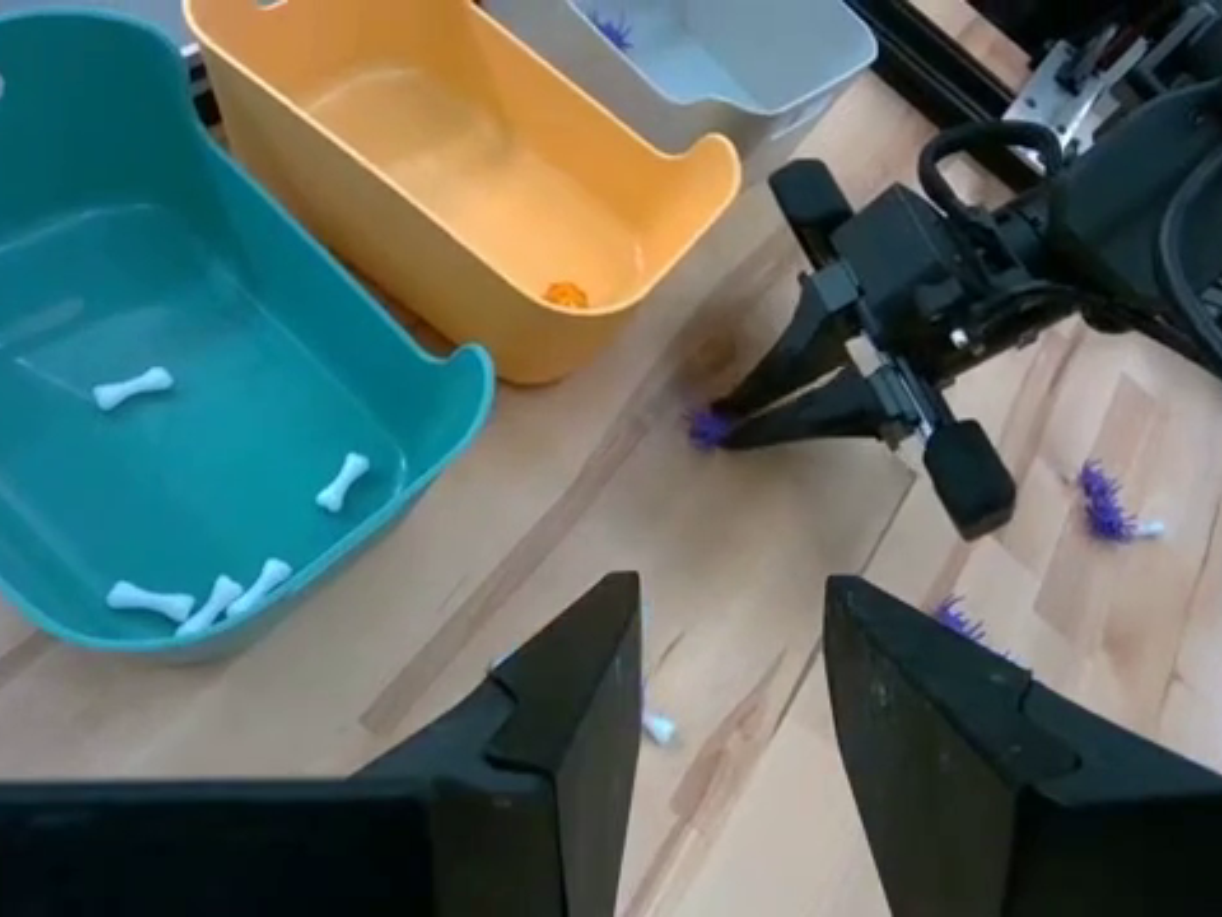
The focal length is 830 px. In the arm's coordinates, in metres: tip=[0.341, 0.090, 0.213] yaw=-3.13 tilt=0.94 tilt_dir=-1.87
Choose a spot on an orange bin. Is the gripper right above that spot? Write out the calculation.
Orange bin: pixel (459, 169)
Where the gripper would land: (456, 815)
Offset right in the image ≈ -0.038 m
Offset up in the image ≈ 0.288 m
Image right, in the arm's axes = (cos(yaw), sin(yaw)) = (cos(-3.13), sin(-3.13)) = (-1.000, -0.012)
Image up, in the arm's axes = (-sin(yaw), cos(yaw)) = (0.012, -1.000)
Move = offset right × image right + offset up × image up = -0.038 × (-1.000, -0.012) + 0.288 × (0.012, -1.000) = (0.041, -0.288) m
New position = tip + move = (0.341, 0.090) + (0.041, -0.288) = (0.382, -0.198) m
Length of the move = √(0.041² + (-0.288)²) = 0.291 m
Lined up (within 0.02 m)? 0.291 ≥ 0.02, so no
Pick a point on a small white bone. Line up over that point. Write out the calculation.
Small white bone: pixel (154, 380)
Where the gripper would land: (456, 815)
Offset right in the image ≈ -0.130 m
Offset up in the image ≈ 0.140 m
Image right, in the arm's axes = (cos(yaw), sin(yaw)) = (cos(-3.13), sin(-3.13)) = (-1.000, -0.012)
Image up, in the arm's axes = (-sin(yaw), cos(yaw)) = (0.012, -1.000)
Move = offset right × image right + offset up × image up = -0.130 × (-1.000, -0.012) + 0.140 × (0.012, -1.000) = (0.132, -0.138) m
New position = tip + move = (0.341, 0.090) + (0.132, -0.138) = (0.473, -0.048) m
Length of the move = √(0.132² + (-0.138)²) = 0.191 m
Lined up already (within 0.02 m)? 0.191 ≥ 0.02, so no
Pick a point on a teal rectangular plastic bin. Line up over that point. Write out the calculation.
Teal rectangular plastic bin: pixel (75, 255)
Where the gripper would land: (456, 815)
Offset right in the image ≈ -0.171 m
Offset up in the image ≈ 0.188 m
Image right, in the arm's axes = (cos(yaw), sin(yaw)) = (cos(-3.13), sin(-3.13)) = (-1.000, -0.012)
Image up, in the arm's axes = (-sin(yaw), cos(yaw)) = (0.012, -1.000)
Move = offset right × image right + offset up × image up = -0.171 × (-1.000, -0.012) + 0.188 × (0.012, -1.000) = (0.173, -0.186) m
New position = tip + move = (0.341, 0.090) + (0.173, -0.186) = (0.514, -0.096) m
Length of the move = √(0.173² + (-0.186)²) = 0.254 m
Lined up already (within 0.02 m)? 0.254 ≥ 0.02, so no
